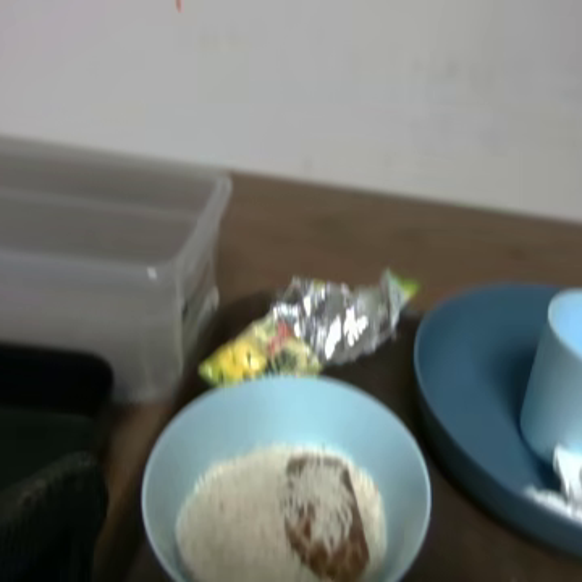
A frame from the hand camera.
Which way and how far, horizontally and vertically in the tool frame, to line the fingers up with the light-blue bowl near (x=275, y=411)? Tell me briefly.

Move 4.2 centimeters to the left and 10.5 centimeters down.

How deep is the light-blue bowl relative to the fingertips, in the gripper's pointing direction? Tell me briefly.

Roughly 14.9 centimeters ahead of the tips.

